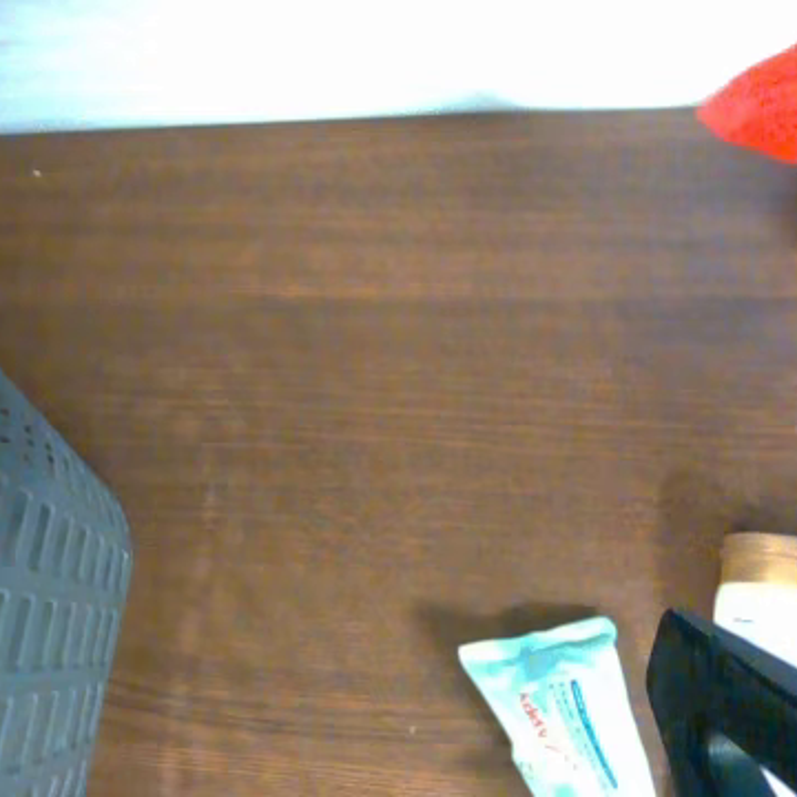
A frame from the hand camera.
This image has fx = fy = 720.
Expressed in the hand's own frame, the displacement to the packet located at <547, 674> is 12.4 cm right, 21.0 cm down and 19.2 cm forward.
